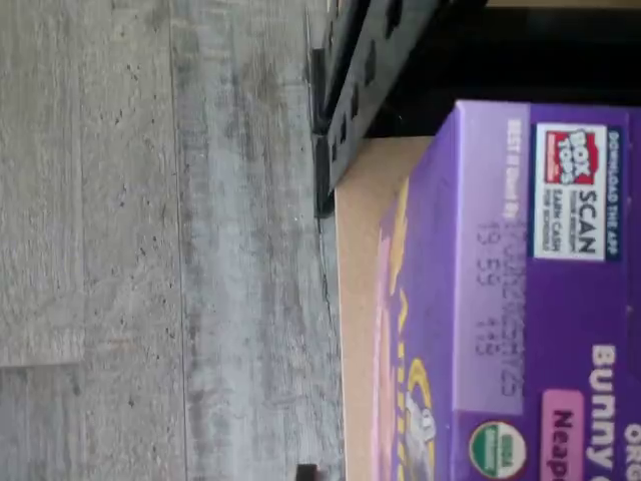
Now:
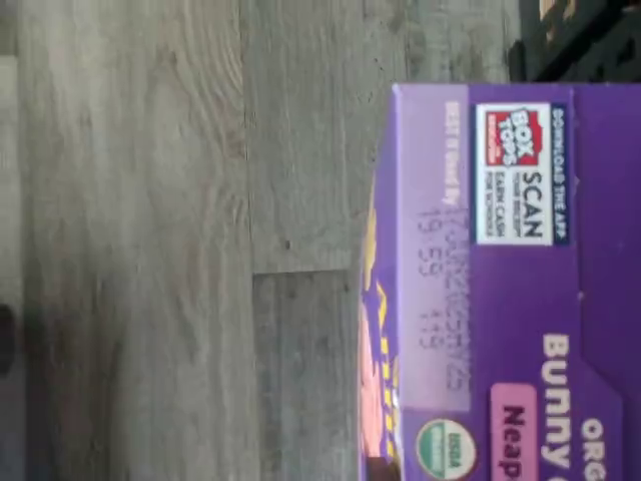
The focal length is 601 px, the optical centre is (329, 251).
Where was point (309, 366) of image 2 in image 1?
out of view
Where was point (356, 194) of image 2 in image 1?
[95, 252]
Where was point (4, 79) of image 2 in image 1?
out of view
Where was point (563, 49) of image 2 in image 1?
[339, 60]
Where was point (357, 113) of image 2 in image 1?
[99, 138]
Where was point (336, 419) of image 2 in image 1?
out of view
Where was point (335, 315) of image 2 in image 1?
[57, 427]
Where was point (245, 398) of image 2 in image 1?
out of view
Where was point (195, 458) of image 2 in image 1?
out of view
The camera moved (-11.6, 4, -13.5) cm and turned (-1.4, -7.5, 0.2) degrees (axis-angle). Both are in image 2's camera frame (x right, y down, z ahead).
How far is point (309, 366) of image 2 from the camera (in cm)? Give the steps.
Match in image 1: out of view, so can't triangulate
Depth by eye ~ 50.9 cm
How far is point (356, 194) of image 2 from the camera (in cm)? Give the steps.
Match in image 1: (95, 252)
Lens distortion: small
Without the rotation = (95, 252) rotated by (1.4, 7.5, -0.2) degrees = (182, 238)
Parallax in x = 182 - 356 = -174 px
Pixels from centre = 182 - 329 = -147 px
Depth = (focal length * move right - pixels from centre * move ahead) / parallax = (601 * (-11.6) - (-147) * (-13.5)) / (-174) = (-6971.6 - 1984.5) / (-174) = -8956.1 / (-174) = 51.5 cm
